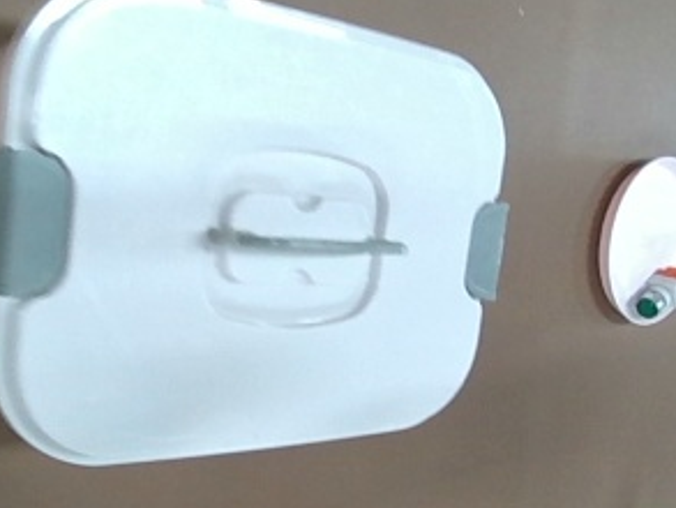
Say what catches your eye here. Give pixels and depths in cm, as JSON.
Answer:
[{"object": "white lidded box", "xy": [241, 252], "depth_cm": 46.3}]

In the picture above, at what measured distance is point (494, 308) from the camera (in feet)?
2.756

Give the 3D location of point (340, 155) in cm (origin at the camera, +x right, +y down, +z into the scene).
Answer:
(0.1, -5.4, 49.7)

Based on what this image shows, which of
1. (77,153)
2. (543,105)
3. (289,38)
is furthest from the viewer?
(543,105)

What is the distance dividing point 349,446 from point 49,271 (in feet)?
1.340

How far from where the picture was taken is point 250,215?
1.522 feet

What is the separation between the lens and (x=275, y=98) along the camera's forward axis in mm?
464

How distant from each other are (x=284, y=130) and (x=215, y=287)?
0.090 m

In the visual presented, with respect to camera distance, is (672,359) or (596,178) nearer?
(596,178)

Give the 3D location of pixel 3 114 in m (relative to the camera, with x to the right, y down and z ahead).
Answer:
(-0.147, -0.061, 0.392)

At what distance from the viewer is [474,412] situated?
2.769ft

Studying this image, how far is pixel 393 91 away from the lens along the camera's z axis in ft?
1.691

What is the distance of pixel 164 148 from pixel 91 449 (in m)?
0.148

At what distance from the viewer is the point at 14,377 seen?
395mm

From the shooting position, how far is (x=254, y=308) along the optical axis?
477mm

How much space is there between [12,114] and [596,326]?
715 millimetres

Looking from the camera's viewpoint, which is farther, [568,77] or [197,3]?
[568,77]

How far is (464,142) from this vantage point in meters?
0.557
